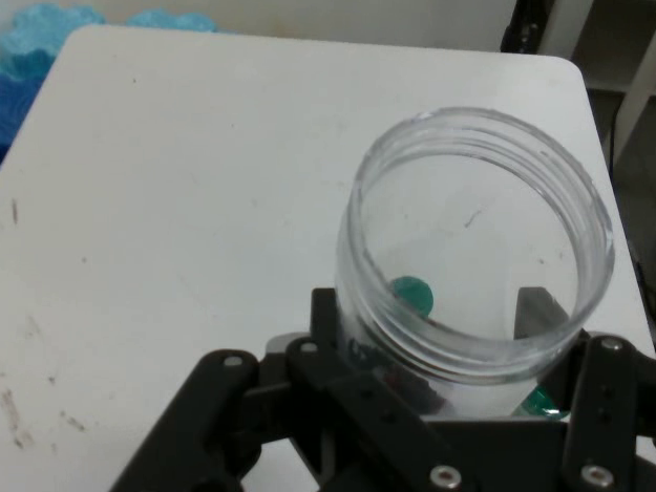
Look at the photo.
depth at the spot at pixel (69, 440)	0.461 m
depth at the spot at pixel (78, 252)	0.556 m
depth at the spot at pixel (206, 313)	0.524 m
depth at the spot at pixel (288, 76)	0.697 m
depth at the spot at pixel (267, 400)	0.137 m
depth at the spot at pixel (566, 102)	0.689 m
